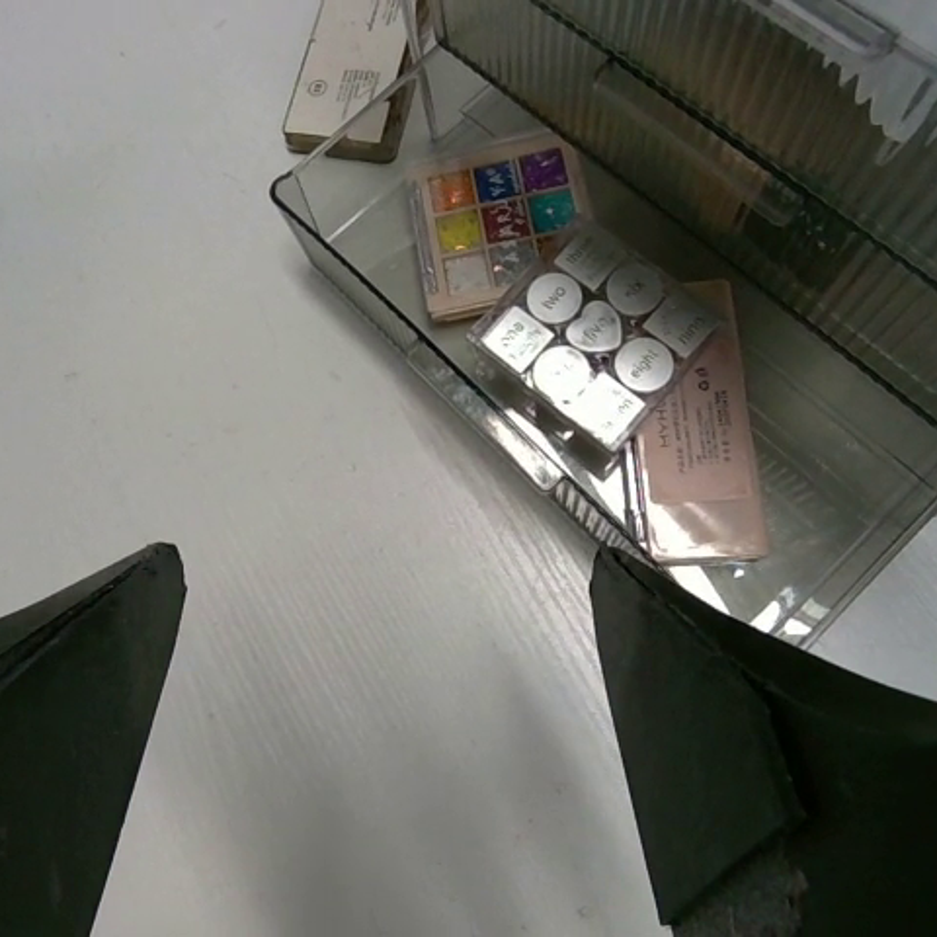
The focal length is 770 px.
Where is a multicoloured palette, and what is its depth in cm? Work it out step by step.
Position in the image: (488, 205)
Opposite edges: (419, 244), (586, 206)
Size in pixels = √((586 - 419)² + (244 - 206)²) = 171 px
Physical size ≈ 6.9 cm
Depth = focal length · physical size / size in pixels = 770 · 6.9 / 171 = 31.1 cm
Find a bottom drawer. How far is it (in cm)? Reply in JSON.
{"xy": [857, 469], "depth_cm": 28.0}
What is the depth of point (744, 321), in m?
0.30
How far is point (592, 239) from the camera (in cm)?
28.5
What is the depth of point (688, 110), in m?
0.21
